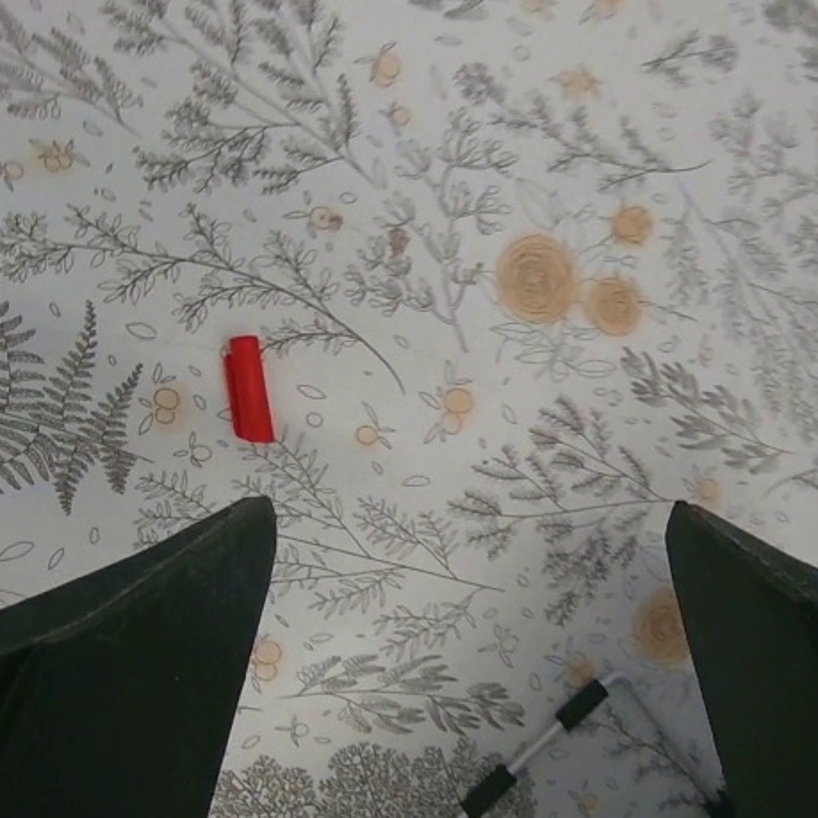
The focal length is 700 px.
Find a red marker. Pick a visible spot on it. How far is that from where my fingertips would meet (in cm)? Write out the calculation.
Where the fingertips would meet: at (471, 519), depth ≈ 14.9 cm
Red marker: at (252, 423), depth ≈ 26.9 cm
Ahead = object depth − fingertip depth = 26.9 − 14.9 = 12.0 cm
Right of the fingertips ≈ -8.5 cm
Down from the fingertips ≈ -2.2 cm
Straight-line distance = √(ahead² + right² + down²) = √(12.0² + (-8.5)² + (-2.2)²) = 14.9 cm
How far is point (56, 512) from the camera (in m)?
0.256
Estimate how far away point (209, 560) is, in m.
0.114
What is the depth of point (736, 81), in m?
0.341
